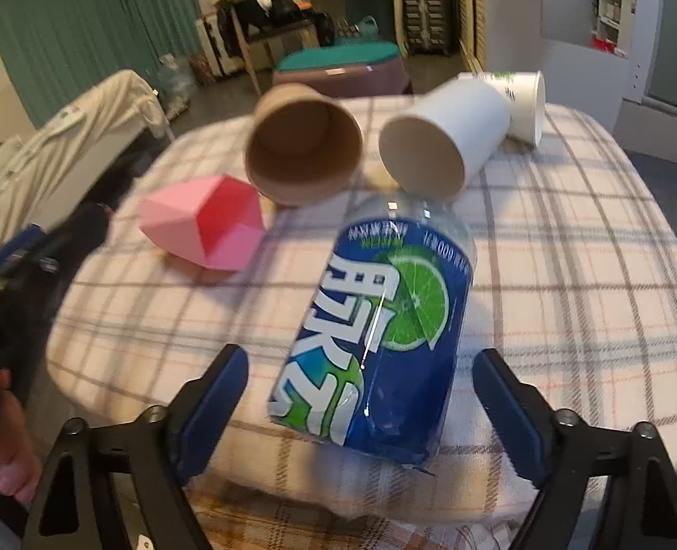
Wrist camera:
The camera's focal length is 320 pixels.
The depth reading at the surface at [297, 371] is 0.104 m.
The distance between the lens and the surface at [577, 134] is 0.243 m.
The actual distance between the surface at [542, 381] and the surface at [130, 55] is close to 3.992 m.
